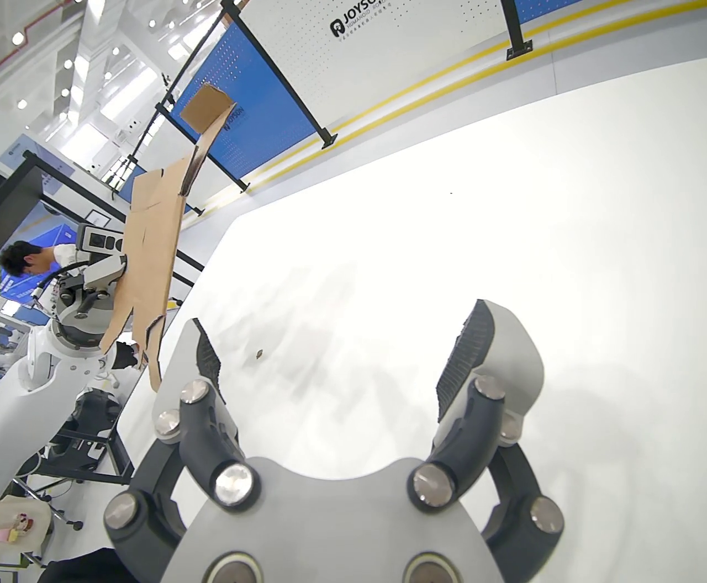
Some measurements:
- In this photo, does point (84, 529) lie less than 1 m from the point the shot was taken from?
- no
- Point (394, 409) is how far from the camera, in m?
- 0.226 m
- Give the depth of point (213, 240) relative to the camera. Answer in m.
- 2.304 m
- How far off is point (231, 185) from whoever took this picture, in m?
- 2.585 m
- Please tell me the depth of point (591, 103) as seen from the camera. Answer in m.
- 0.262 m
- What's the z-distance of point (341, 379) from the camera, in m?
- 0.273 m
